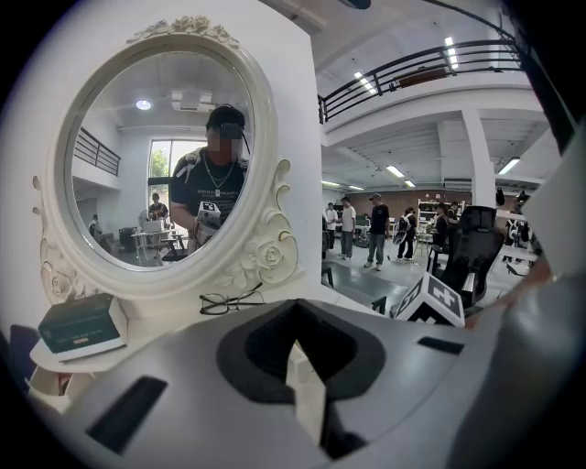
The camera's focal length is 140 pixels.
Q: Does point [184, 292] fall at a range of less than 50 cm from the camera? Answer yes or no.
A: yes
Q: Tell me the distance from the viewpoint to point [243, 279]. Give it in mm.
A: about 294 mm
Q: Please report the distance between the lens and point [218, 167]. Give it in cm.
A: about 25.5 cm
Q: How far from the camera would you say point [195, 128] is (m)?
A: about 0.215 m
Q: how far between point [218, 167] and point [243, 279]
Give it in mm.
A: about 253 mm
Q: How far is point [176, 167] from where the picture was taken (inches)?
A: about 8.4 in
